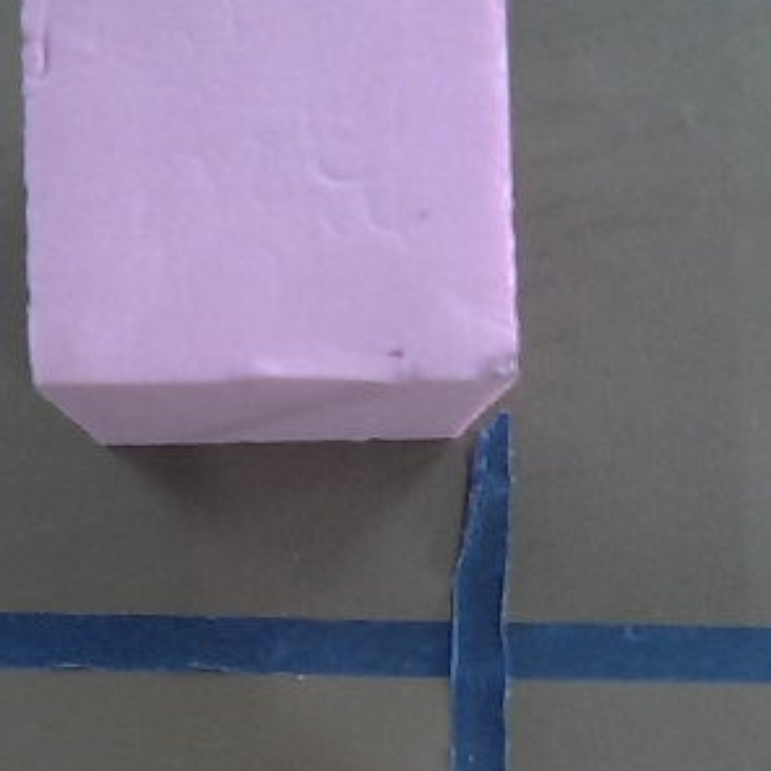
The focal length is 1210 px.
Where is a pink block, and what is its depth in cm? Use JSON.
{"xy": [272, 175], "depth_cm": 15.5}
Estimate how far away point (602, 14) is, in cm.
21.7
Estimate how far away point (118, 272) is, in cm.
15.4
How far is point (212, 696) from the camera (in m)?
0.21
